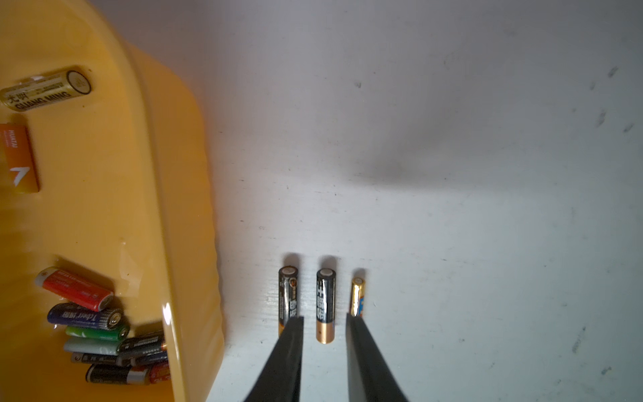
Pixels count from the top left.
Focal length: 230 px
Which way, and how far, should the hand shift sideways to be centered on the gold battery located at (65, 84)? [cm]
15.4 centimeters left

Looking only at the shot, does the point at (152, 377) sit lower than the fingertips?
yes

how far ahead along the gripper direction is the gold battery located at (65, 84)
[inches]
3.3 inches

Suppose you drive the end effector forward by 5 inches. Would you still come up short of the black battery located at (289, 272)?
no

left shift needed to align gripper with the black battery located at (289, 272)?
yes

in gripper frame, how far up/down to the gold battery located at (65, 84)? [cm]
8.5 centimeters up

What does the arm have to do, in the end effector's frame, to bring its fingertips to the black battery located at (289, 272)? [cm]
2.2 centimeters left, 2.3 centimeters down, 5.5 centimeters forward

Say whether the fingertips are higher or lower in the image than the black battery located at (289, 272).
lower

